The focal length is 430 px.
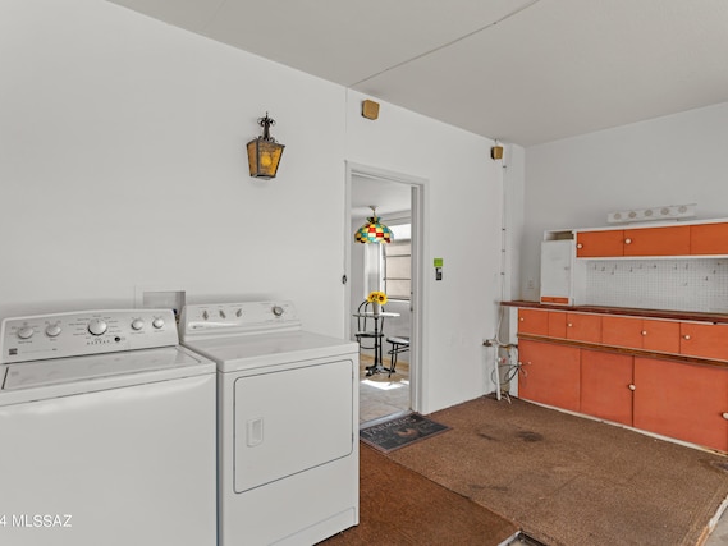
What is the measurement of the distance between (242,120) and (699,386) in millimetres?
3665

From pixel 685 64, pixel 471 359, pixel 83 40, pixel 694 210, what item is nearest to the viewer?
pixel 83 40

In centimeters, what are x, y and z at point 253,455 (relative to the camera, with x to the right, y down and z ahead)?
(-46, 76, 179)

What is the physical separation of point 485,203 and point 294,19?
2639mm

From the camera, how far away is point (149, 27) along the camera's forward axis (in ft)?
7.56

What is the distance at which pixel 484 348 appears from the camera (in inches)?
169

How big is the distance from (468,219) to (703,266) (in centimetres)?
193

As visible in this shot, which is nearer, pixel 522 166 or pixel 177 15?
pixel 177 15

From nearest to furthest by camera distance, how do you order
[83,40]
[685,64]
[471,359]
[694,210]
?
[83,40]
[685,64]
[694,210]
[471,359]

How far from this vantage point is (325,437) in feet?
6.59

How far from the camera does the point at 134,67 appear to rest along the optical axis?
2.27 meters

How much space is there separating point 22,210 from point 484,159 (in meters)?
3.71

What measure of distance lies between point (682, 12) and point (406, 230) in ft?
16.7

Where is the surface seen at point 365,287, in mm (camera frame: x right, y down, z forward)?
(28, 249, 7579)

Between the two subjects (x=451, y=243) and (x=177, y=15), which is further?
(x=451, y=243)

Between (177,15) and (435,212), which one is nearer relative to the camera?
(177,15)

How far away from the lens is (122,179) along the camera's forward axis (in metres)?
2.23

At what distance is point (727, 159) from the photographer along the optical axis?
3.33 meters

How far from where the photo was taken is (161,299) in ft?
7.77

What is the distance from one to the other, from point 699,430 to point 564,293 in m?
1.41

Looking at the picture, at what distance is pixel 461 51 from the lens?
261 centimetres

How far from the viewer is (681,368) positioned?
3.15 metres

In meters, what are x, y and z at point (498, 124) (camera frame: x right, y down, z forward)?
(1.23, -1.36, 3.89)
